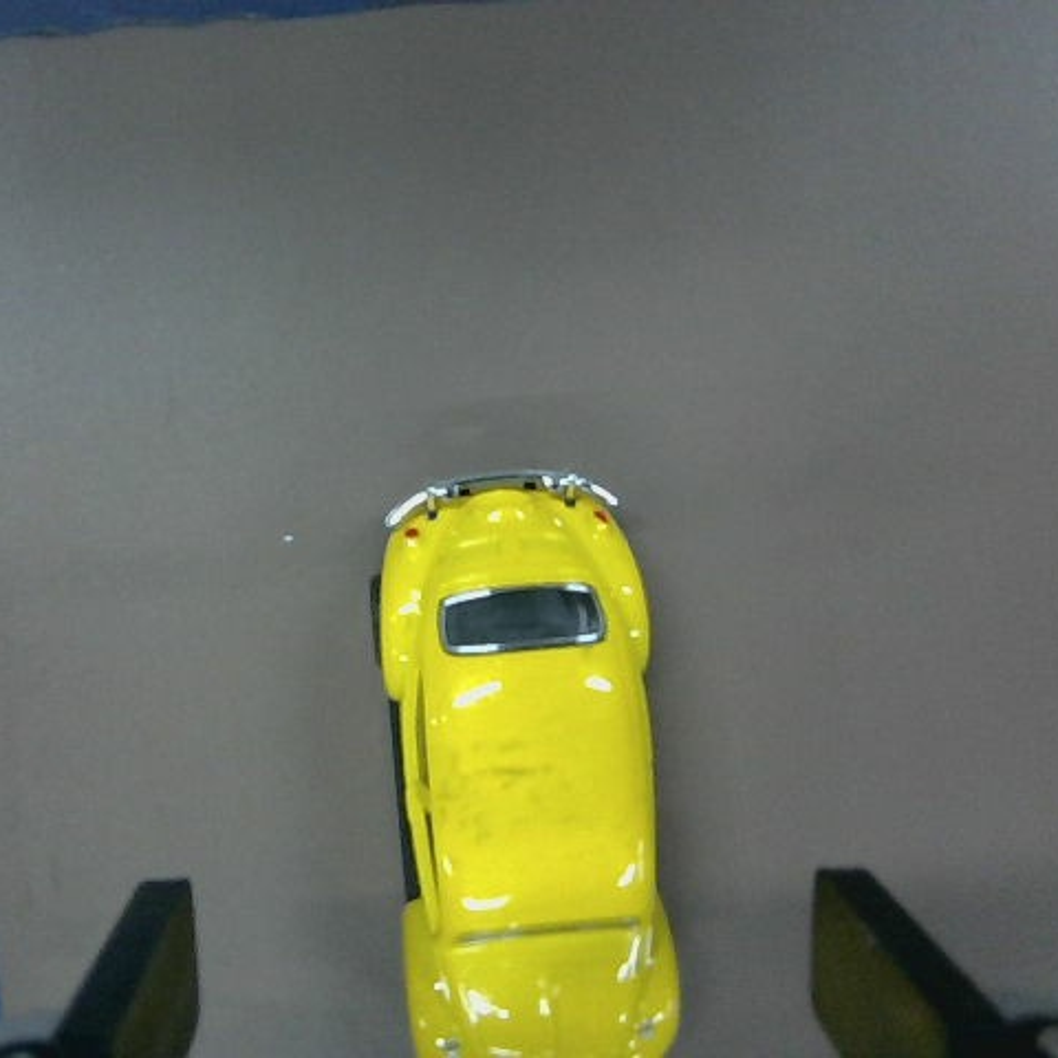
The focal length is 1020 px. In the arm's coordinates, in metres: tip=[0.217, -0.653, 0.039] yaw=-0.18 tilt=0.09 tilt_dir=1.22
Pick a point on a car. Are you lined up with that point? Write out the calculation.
Car: at (512, 616)
Spot straight below the gripper: (496, 894)
Offset right in the image ≈ 0.003 m
Offset up in the image ≈ 0.045 m
Image right, in the arm's axes = (cos(yaw), sin(yaw)) = (cos(-0.18), sin(-0.18)) = (0.984, -0.179)
Image up, in the arm's axes = (-sin(yaw), cos(yaw)) = (0.179, 0.984)
Move = offset right · image right + offset up · image up = 0.003 · (0.984, -0.179) + 0.045 · (0.179, 0.984) = (0.011, 0.044) m
New position = tip + move = (0.217, -0.653) + (0.011, 0.044) = (0.228, -0.609) m
Length of the move = √(0.011² + 0.044²) = 0.045 m
Lined up (within 0.02 m)? 0.045 ≥ 0.02, so no
